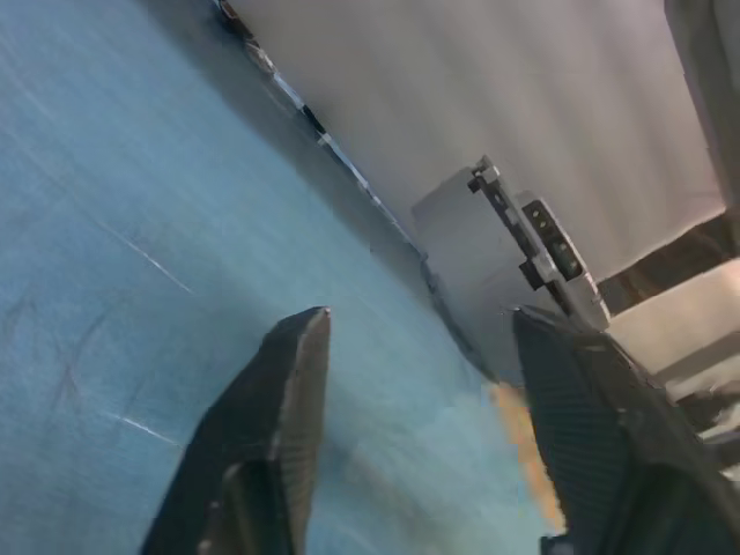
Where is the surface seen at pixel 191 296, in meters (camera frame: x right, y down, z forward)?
(-0.078, 0.006, 0.194)

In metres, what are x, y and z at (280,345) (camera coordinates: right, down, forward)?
(-0.017, 0.011, 0.083)

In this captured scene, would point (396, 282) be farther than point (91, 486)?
Yes

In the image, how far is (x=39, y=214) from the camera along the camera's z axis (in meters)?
0.15

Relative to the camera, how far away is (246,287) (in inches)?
9.32

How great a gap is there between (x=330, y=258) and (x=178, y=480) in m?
0.31

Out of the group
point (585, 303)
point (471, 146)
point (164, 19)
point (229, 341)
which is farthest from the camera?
point (471, 146)

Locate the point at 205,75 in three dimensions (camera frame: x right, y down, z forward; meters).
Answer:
(-0.140, -0.175, 0.375)

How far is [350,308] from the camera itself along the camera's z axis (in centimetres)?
34.2

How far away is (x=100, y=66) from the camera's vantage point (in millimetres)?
242

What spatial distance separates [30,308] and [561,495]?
0.14 metres

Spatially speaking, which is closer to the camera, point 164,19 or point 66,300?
point 66,300

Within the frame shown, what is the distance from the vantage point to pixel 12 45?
192 millimetres

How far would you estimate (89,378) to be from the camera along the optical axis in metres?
0.13

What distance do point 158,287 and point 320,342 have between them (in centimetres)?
10.9

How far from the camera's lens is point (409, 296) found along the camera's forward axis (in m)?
0.52

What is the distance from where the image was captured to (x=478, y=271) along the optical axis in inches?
5.39

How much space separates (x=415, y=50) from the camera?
1.824 ft

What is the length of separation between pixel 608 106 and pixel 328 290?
498mm

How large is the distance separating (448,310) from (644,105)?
0.61 m

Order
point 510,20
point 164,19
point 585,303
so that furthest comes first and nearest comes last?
point 510,20 → point 164,19 → point 585,303

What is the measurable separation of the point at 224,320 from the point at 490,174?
131 millimetres

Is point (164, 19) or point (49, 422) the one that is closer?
point (49, 422)
